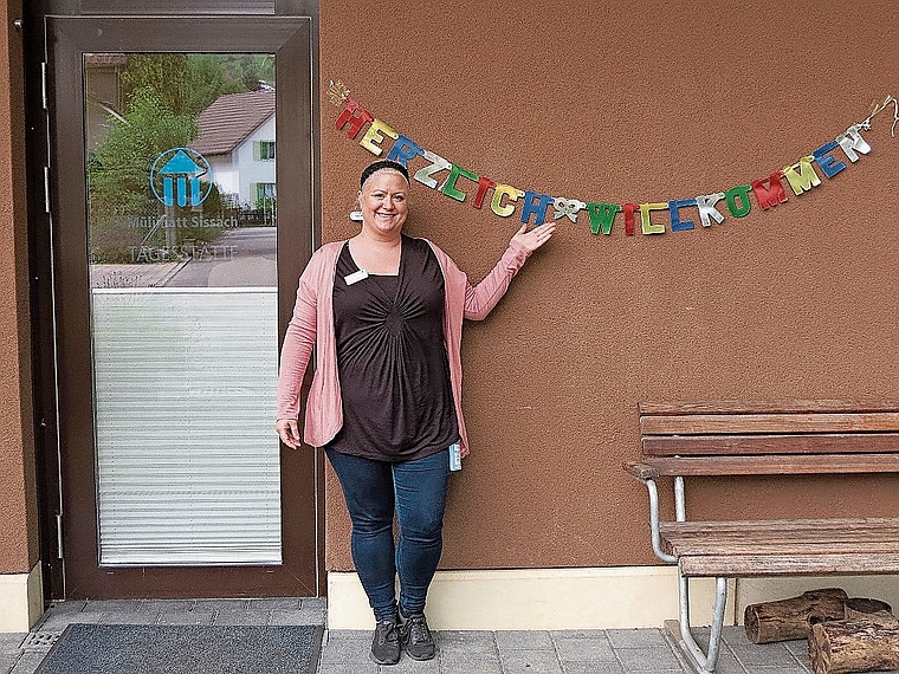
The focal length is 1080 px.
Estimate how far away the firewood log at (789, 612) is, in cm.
389.5
